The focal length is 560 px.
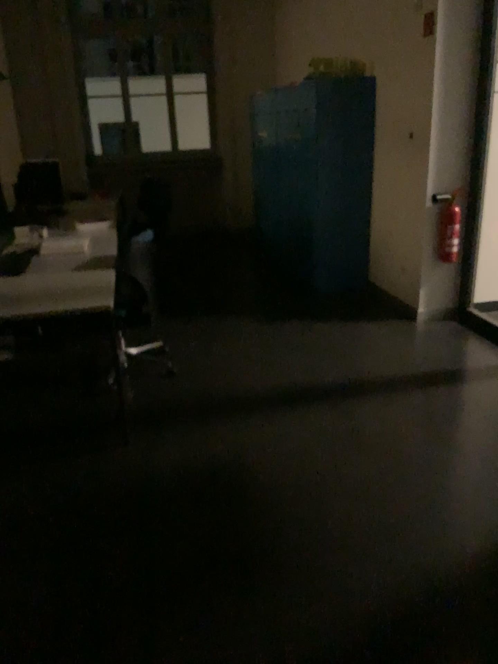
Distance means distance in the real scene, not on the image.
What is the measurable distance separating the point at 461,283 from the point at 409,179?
0.86 m

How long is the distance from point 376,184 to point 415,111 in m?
0.80

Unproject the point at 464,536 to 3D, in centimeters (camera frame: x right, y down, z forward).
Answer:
(79, 78, 205)

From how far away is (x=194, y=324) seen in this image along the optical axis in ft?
14.3

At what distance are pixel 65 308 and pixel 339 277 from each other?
2930 mm

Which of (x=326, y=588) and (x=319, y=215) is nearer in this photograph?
(x=326, y=588)

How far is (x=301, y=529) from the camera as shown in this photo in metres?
2.13

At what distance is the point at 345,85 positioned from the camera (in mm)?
4492

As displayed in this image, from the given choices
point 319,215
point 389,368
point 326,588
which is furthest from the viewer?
point 319,215

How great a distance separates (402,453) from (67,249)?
8.08 ft

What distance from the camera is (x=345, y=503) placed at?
7.42ft

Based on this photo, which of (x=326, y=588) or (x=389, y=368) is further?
(x=389, y=368)

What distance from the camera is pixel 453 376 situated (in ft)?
10.8

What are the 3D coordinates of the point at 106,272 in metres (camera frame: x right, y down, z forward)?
(-0.77, -0.28, 3.04)

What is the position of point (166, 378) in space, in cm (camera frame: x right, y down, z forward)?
(-51, 33, 346)

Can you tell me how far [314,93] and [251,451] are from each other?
3391 millimetres

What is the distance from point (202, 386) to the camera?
3336 mm

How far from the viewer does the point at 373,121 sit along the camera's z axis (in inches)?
177

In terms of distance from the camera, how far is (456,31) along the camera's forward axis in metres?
3.55

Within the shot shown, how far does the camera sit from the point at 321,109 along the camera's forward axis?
4688 millimetres

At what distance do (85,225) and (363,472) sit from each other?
2.82 m

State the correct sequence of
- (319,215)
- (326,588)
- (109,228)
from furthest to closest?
(319,215) → (109,228) → (326,588)

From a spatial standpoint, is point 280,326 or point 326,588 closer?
point 326,588
